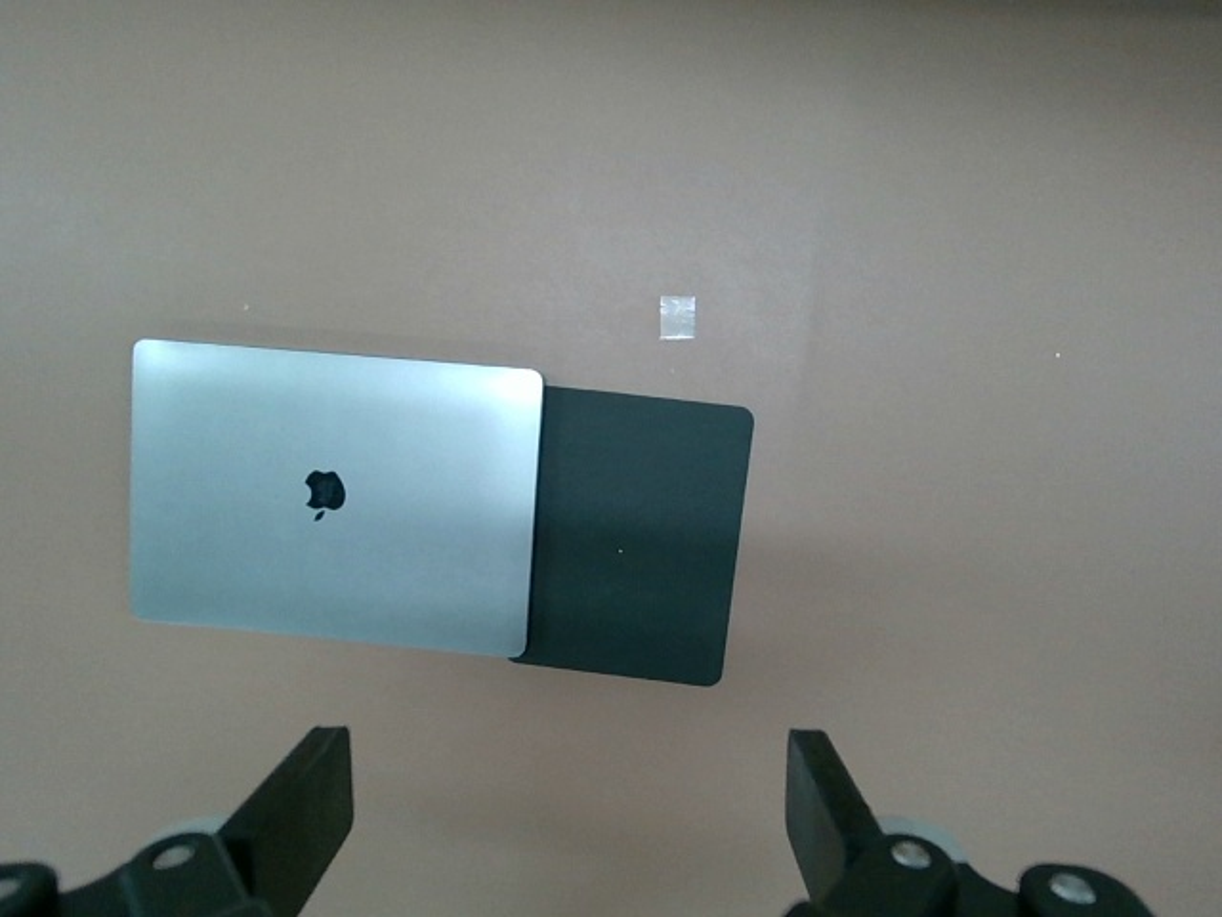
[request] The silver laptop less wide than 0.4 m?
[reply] Yes.
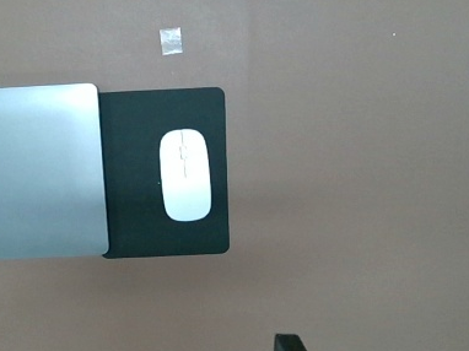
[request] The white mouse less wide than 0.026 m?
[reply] No.
